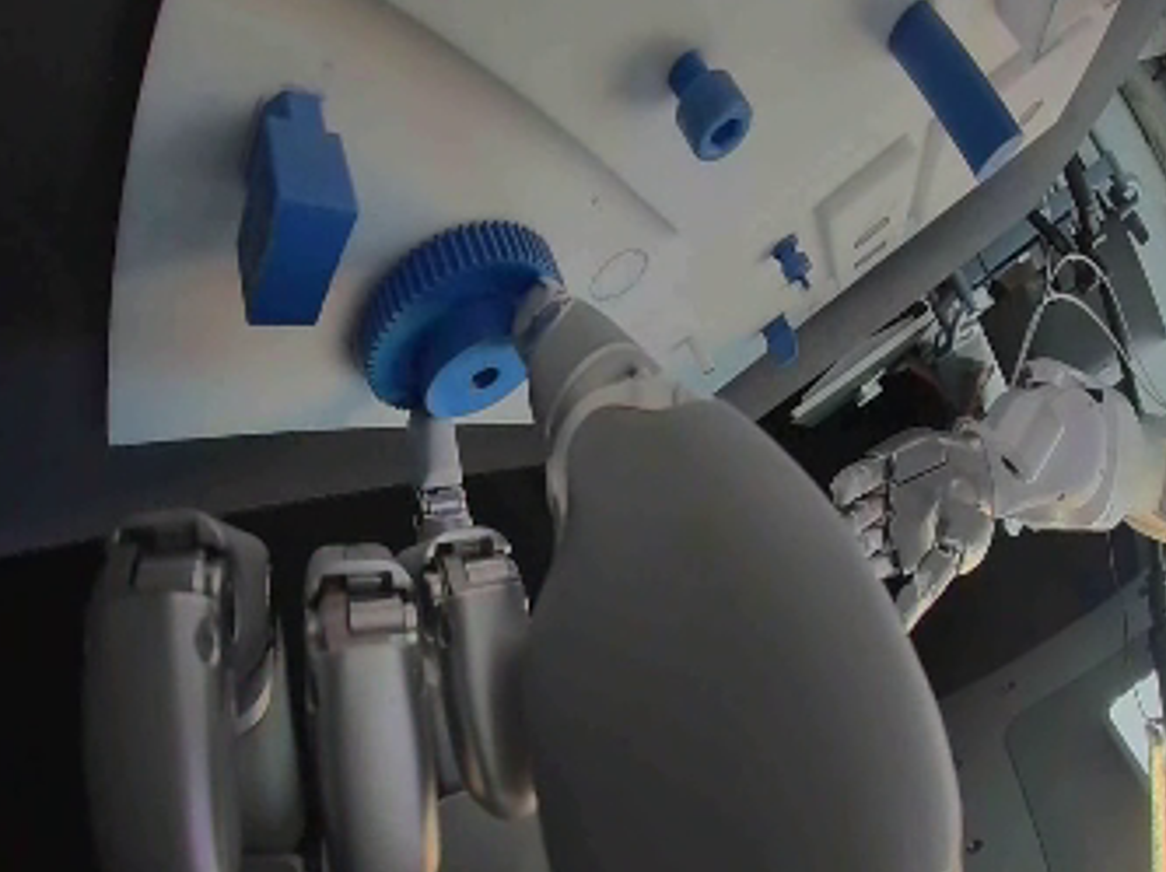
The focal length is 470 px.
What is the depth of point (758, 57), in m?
0.083
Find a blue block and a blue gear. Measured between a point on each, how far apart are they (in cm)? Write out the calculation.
Blue block: at (302, 211), depth ~ 5.4 cm
Blue gear: at (435, 327), depth ~ 11.8 cm
Gap across the image ~ 0.5 cm
Depth gap = 11.8 - 5.4 = 6.4 cm
Straight-line distance = sqrt(gap across the image**2 + depth gap**2) = sqrt(0.5**2 + 6.4**2) = 6.4 cm
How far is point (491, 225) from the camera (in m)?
0.108
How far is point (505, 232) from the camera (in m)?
0.111
